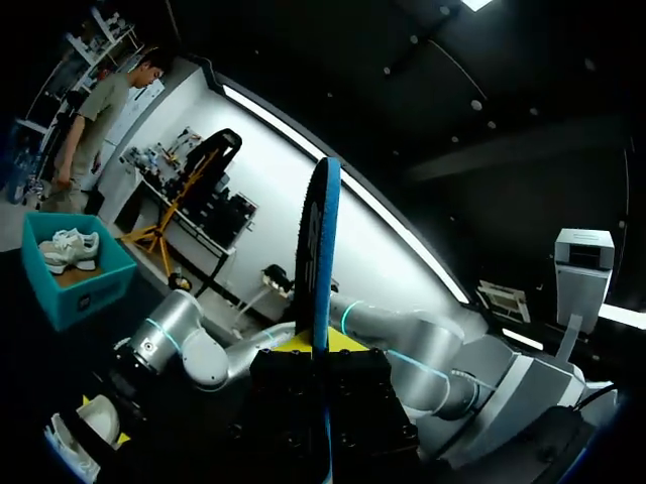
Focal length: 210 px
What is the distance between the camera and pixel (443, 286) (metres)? Roughly 3.84 m
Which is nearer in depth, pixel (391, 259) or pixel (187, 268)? Pixel (187, 268)
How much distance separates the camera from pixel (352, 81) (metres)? Roughly 2.05 m
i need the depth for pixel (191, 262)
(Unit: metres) Roughly 2.77 m
